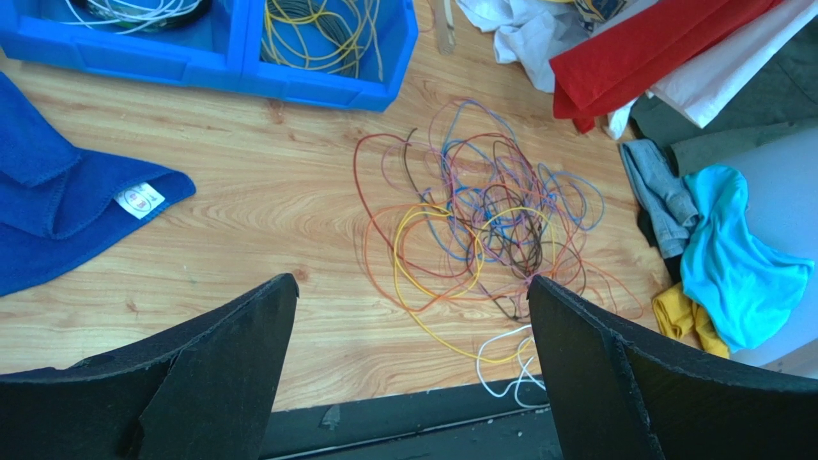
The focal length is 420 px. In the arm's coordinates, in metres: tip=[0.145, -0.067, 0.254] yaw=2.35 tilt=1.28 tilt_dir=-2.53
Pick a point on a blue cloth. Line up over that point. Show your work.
Blue cloth: at (57, 211)
Going straight down, the gripper lands at: (264, 343)
Gap right in the picture ~ -0.160 m
Gap up in the picture ~ 0.080 m
Picture right, in the arm's axes = (cos(yaw), sin(yaw)) = (cos(2.35), sin(2.35)) = (-0.703, 0.711)
Picture up, in the arm's axes = (-sin(yaw), cos(yaw)) = (-0.711, -0.703)
Move = gap right * picture right + gap up * picture up = -0.160 * (-0.703, 0.711) + 0.080 * (-0.711, -0.703) = (0.056, -0.170) m
Target = tip + move = (0.145, -0.067) + (0.056, -0.170) = (0.201, -0.237) m
Length of the move = sqrt(0.056**2 + (-0.170)**2) = 0.179 m
Already lined up (within 0.02 m)? 0.179 >= 0.02, so no
